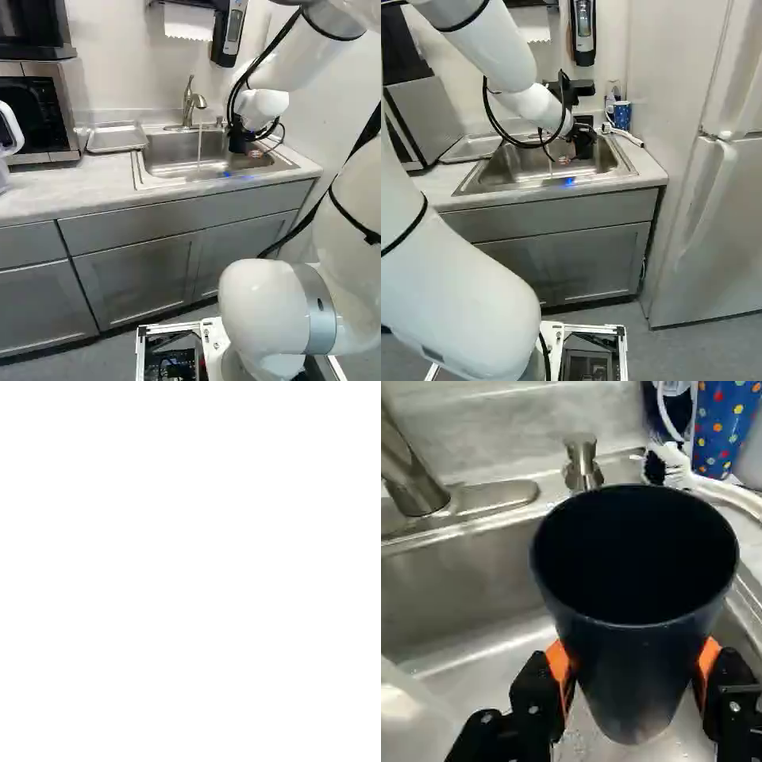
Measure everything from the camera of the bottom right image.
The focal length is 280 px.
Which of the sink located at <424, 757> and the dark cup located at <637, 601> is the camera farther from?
the sink
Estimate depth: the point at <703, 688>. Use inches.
5.1 inches
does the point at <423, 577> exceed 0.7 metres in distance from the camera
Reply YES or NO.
NO
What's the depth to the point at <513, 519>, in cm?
37.2 centimetres
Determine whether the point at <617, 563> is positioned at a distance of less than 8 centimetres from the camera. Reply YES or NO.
NO
